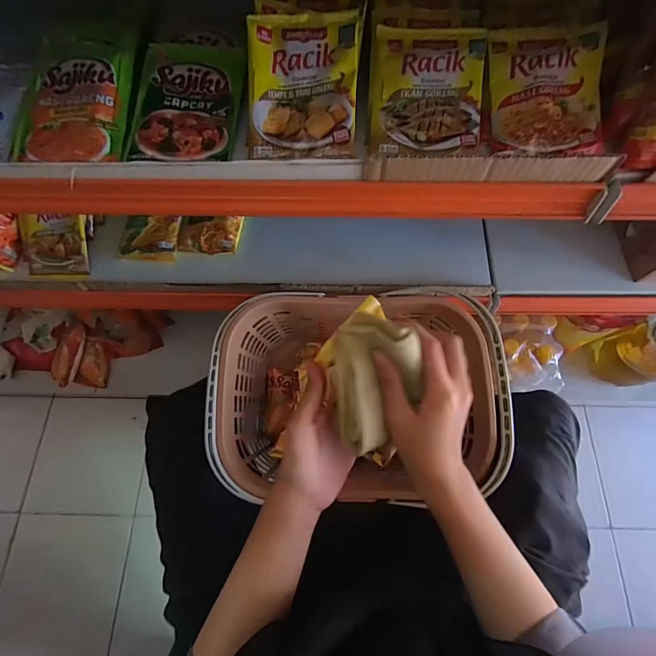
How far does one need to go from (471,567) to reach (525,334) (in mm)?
584

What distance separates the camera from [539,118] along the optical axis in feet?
0.99

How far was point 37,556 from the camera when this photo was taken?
0.97 metres

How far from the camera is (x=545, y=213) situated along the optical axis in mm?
330

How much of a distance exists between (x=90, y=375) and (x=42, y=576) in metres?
0.62

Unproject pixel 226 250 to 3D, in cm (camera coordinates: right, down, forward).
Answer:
(-16.9, -13.0, 57.5)

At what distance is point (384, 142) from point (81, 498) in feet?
4.47

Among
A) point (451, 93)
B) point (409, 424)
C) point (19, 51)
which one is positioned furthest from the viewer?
point (19, 51)

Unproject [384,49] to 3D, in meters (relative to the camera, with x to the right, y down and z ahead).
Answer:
(0.054, -0.266, 0.327)

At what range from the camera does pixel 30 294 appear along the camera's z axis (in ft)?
2.13

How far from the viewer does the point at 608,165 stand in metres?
0.29

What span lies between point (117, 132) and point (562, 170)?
1.357 feet

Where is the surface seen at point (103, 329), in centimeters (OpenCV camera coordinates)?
(-52.7, 0.5, 81.1)

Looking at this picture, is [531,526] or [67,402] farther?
[67,402]

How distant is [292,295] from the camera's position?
0.54m

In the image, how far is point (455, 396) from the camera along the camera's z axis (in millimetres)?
265

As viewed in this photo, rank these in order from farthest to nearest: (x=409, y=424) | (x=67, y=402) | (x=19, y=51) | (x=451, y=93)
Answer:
(x=67, y=402) > (x=19, y=51) > (x=451, y=93) > (x=409, y=424)

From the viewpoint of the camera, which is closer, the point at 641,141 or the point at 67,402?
the point at 641,141

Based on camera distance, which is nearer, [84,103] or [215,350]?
[84,103]

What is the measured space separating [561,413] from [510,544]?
0.29m

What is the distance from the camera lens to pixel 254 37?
31.2 centimetres

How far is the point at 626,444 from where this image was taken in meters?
1.00

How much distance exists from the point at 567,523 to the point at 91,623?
1.40 meters
